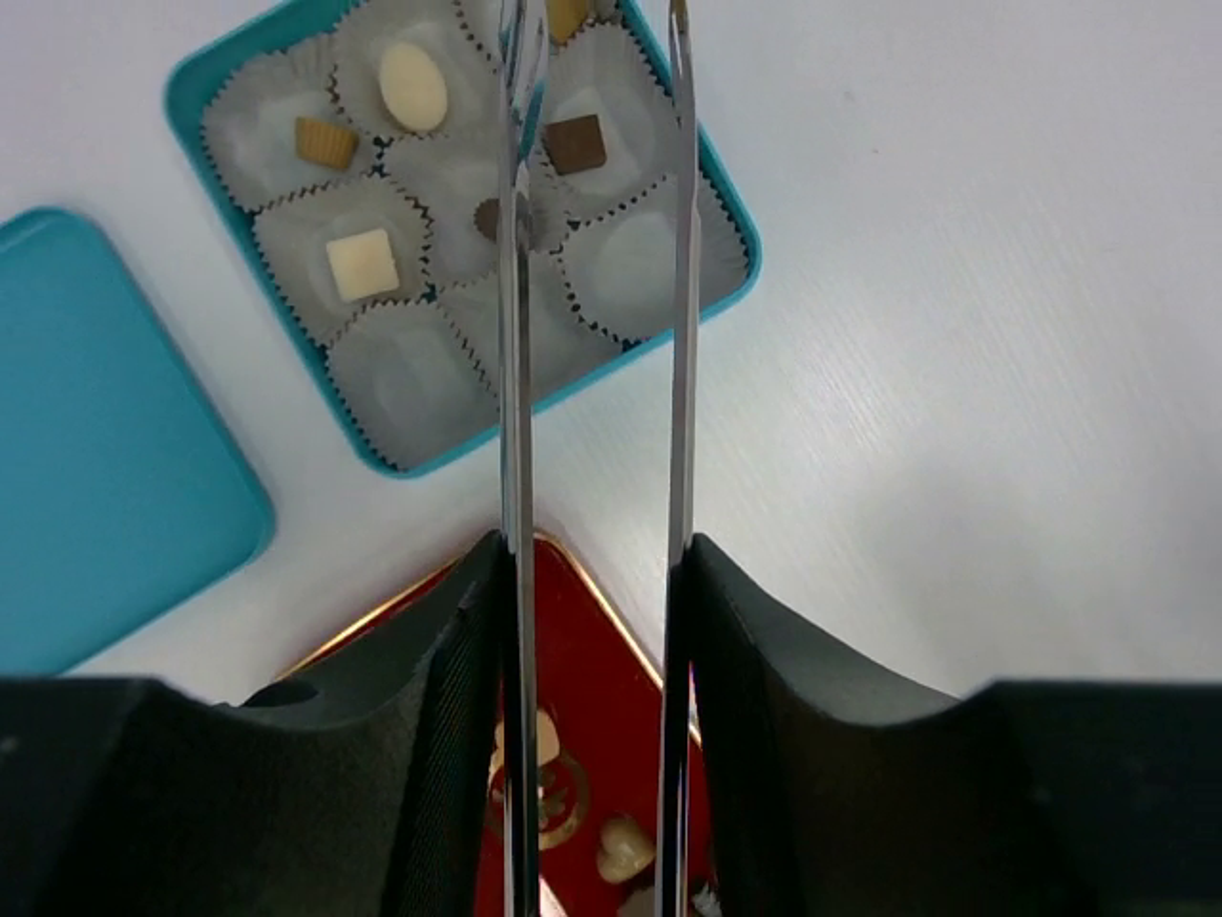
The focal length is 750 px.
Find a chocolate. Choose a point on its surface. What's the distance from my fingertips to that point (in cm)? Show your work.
Where the fingertips would meet: at (595, 555), depth ≈ 14.9 cm
Chocolate: at (575, 142), depth ≈ 32.9 cm
Forward = object depth - fingertip depth = 32.9 - 14.9 = 18.0 cm
Right of the fingertips ≈ -1.3 cm
Down from the fingertips ≈ -15.9 cm
Straight-line distance = √(forward² + right² + down²) = √(18.0² + (-1.3)² + (-15.9)²) = 24.1 cm
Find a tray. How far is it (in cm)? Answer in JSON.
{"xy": [134, 501], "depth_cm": 35.0}
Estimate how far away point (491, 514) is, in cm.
35.6
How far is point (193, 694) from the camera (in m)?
0.358
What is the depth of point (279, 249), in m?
0.322
